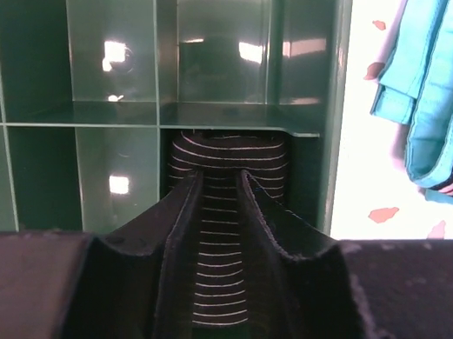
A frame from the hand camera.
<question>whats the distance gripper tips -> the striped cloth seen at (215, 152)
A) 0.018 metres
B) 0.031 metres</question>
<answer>A</answer>
